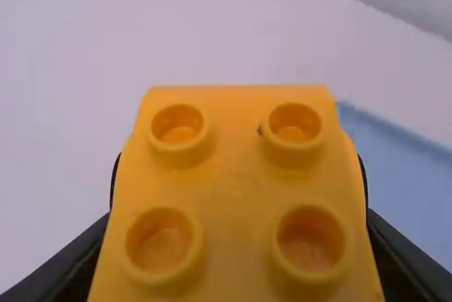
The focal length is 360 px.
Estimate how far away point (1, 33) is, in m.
0.220
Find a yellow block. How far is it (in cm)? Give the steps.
Location: (238, 219)
Opposite edges: (114, 201), (363, 201)
Size in pixels = 363 − 114 = 249 px
Physical size ≈ 4.6 cm
Depth = focal length × physical size / size in pixels = 360 × 4.6 / 249 = 6.7 cm
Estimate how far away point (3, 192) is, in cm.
17.2
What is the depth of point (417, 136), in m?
0.265
